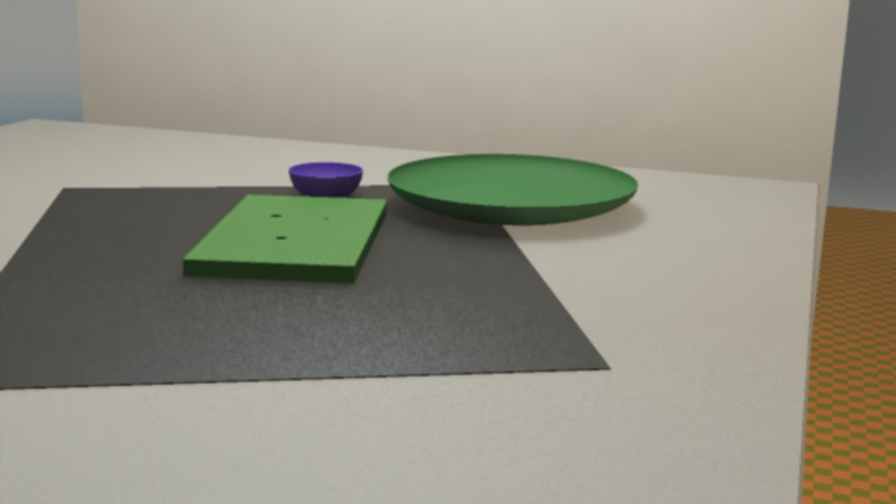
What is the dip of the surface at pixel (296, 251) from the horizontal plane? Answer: 0 degrees
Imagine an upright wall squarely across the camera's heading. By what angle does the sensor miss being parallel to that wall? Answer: 16 degrees
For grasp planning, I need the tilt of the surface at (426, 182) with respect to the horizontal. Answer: 25 degrees
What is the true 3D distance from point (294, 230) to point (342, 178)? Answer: 0.14 m
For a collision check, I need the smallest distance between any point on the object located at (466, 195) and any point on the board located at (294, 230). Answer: 0.01 m
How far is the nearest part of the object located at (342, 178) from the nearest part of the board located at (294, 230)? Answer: 0.03 m
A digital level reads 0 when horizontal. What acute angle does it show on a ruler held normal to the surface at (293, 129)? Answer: 0 degrees
